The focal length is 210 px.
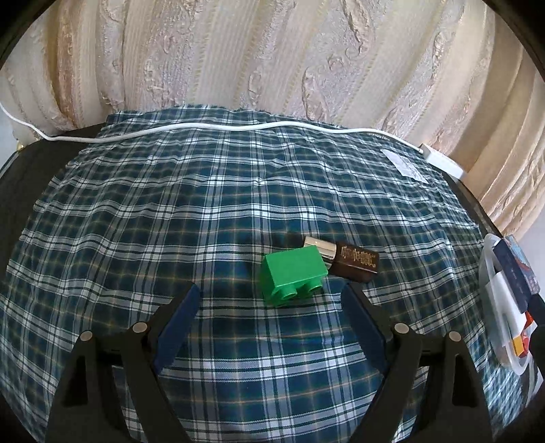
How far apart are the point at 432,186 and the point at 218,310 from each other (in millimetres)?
377

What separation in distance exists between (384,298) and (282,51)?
1.075 ft

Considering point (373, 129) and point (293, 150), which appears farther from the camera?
point (373, 129)

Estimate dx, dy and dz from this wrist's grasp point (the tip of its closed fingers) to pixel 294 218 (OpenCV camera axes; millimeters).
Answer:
(21, -42, 37)

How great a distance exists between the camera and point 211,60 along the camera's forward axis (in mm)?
220

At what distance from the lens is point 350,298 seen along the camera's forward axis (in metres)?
0.097

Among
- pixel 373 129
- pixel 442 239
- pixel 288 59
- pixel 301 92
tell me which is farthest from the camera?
pixel 373 129

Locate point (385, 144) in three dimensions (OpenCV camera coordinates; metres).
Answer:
(0.224, -0.160, 0.336)

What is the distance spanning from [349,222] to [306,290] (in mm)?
96

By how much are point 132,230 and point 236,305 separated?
9.8cm

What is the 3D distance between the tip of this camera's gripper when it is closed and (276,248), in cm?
2.7

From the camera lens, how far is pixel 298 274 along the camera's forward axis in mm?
105

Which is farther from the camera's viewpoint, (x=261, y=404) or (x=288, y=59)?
(x=288, y=59)

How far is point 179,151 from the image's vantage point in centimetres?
20.8

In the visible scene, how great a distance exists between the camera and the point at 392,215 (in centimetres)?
19.7

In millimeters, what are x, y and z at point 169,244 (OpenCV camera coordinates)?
(-70, 11, 136)

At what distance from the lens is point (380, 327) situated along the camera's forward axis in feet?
0.226

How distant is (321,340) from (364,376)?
0.040 metres

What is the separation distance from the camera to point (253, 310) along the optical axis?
11.8 centimetres

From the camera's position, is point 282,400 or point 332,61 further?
point 332,61

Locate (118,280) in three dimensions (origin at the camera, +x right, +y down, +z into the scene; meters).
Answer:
(-0.100, 0.035, 0.109)

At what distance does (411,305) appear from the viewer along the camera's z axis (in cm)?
13.3

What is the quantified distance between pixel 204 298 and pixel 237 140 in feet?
0.626

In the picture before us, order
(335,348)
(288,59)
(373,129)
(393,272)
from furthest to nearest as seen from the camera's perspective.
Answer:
(373,129)
(288,59)
(393,272)
(335,348)

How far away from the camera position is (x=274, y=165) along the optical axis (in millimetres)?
213

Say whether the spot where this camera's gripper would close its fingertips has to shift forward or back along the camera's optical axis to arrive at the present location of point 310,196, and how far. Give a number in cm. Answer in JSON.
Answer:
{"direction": "forward", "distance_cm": 5.7}

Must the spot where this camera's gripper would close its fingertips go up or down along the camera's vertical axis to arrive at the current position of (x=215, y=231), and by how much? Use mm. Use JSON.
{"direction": "up", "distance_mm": 32}
